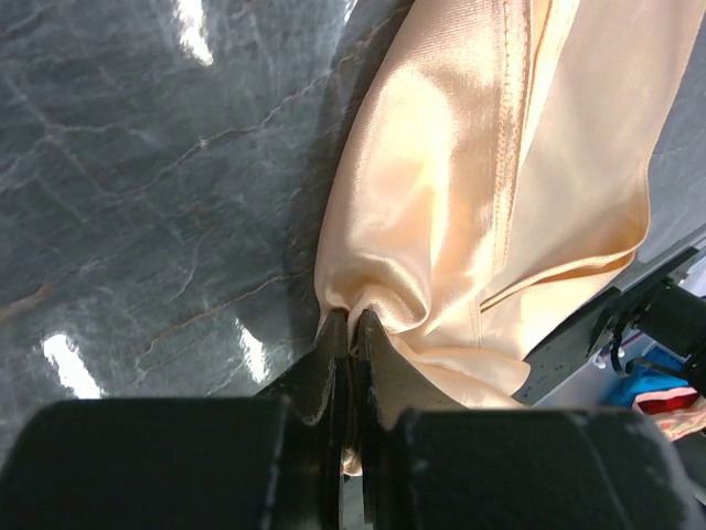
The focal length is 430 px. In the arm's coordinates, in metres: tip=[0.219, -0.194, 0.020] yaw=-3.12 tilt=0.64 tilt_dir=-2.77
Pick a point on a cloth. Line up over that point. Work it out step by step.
Cloth: at (489, 204)
Where the gripper would land: (331, 297)
Gap right in the image ~ 0.066 m
Gap up in the image ~ 0.023 m
Image right, in the arm's axes = (cos(yaw), sin(yaw)) = (cos(-3.12), sin(-3.12)) = (-1.000, -0.022)
Image up, in the arm's axes = (-sin(yaw), cos(yaw)) = (0.022, -1.000)
Move = gap right * image right + gap up * image up = 0.066 * (-1.000, -0.022) + 0.023 * (0.022, -1.000) = (-0.065, -0.024) m
New position = tip + move = (0.219, -0.194) + (-0.065, -0.024) = (0.154, -0.218) m
Length of the move = sqrt((-0.065)**2 + (-0.024)**2) = 0.069 m
Lined up before moving (within 0.02 m)? 0.069 >= 0.02, so no
